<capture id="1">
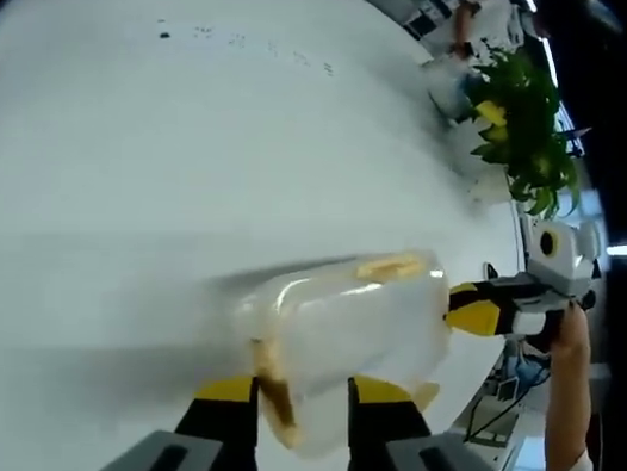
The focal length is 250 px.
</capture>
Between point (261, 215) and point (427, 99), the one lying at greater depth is point (427, 99).
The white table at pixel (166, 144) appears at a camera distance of 159 millimeters.
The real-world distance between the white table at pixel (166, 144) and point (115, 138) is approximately 44 millimeters.
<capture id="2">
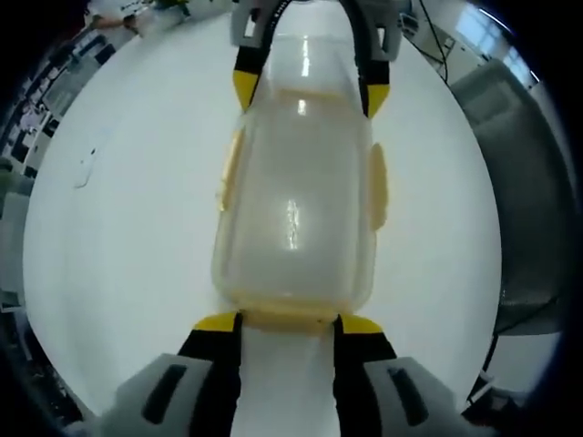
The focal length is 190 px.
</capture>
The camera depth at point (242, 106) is 144 millimeters.
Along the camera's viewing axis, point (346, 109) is 152 millimeters out.
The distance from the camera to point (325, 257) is 122 millimeters.
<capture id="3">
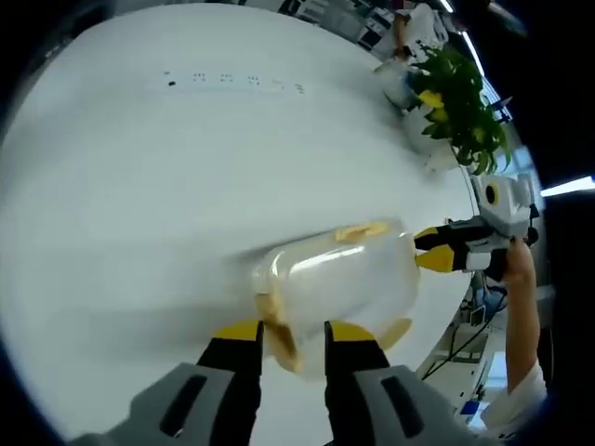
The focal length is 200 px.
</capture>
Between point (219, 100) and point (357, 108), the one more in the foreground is point (219, 100).
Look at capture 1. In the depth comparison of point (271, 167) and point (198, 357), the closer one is point (198, 357).
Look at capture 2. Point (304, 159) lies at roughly 139 millimeters from the camera.
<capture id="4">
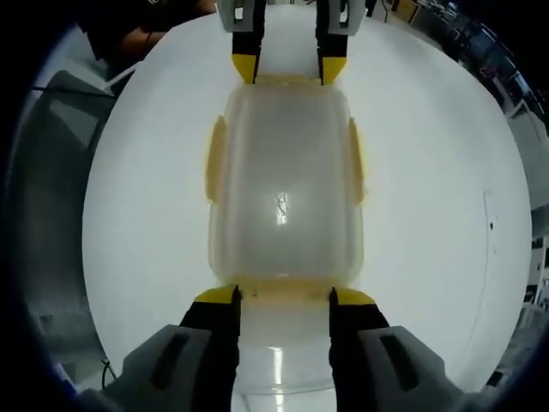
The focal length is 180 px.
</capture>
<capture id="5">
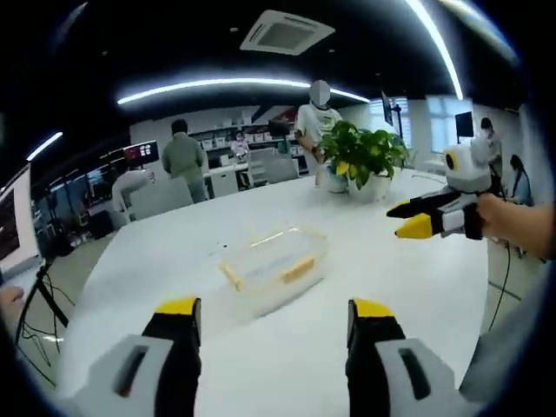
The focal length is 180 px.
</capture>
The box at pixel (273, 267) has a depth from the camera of 383 millimeters.
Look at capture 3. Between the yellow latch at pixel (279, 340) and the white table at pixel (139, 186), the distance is 187 millimeters.
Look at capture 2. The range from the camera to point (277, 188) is 133 millimeters.
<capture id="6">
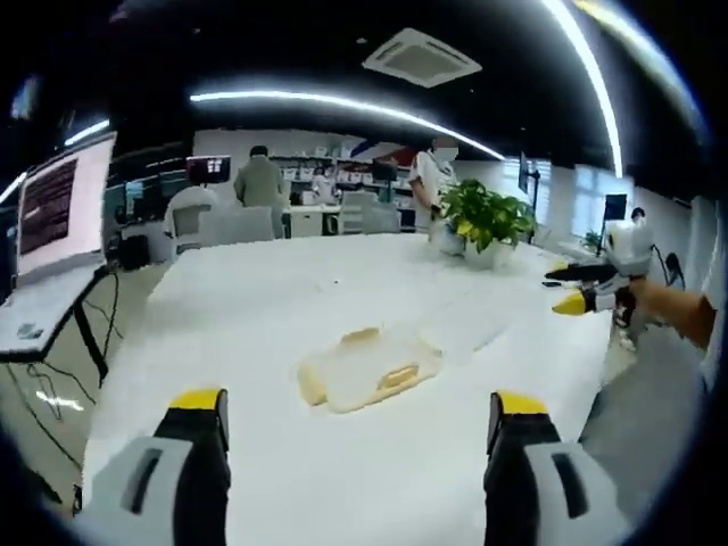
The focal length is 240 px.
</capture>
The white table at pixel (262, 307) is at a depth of 462 millimeters.
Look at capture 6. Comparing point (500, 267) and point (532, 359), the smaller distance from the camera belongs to point (532, 359).
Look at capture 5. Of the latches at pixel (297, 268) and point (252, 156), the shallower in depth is the latches at pixel (297, 268).
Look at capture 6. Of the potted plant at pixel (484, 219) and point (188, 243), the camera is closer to the potted plant at pixel (484, 219).
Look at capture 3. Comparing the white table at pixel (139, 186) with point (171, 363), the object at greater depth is the white table at pixel (139, 186).
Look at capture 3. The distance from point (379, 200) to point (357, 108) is 221 millimeters.
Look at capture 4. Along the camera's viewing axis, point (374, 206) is 133 millimeters out.
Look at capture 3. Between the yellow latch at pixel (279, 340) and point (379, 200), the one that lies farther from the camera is point (379, 200).
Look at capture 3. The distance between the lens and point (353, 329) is 93 millimeters.
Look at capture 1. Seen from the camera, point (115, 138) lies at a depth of 135 millimeters.
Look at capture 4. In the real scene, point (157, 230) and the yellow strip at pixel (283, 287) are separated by 116 millimeters, point to point.
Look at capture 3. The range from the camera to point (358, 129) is 327 millimeters.
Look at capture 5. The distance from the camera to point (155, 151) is 2520 millimeters.
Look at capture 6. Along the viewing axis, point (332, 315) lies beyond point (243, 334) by 88 millimeters.
